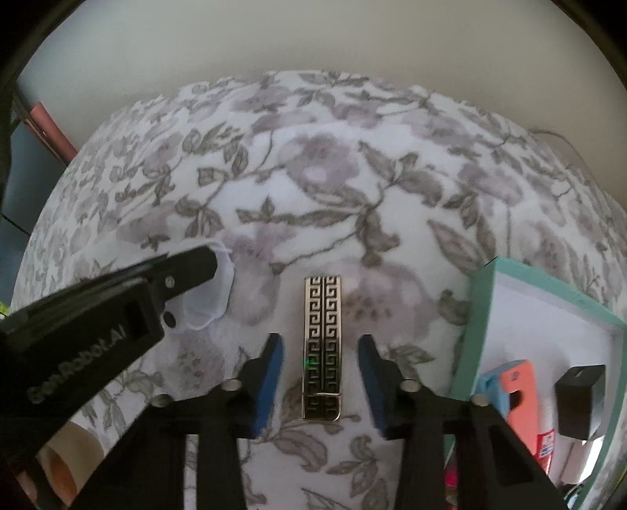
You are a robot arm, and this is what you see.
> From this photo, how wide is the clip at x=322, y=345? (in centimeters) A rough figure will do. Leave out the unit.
2
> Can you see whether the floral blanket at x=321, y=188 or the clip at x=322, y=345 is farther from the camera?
floral blanket
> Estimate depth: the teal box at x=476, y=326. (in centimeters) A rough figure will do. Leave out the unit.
11
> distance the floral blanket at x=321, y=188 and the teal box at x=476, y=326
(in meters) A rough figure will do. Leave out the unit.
0.14
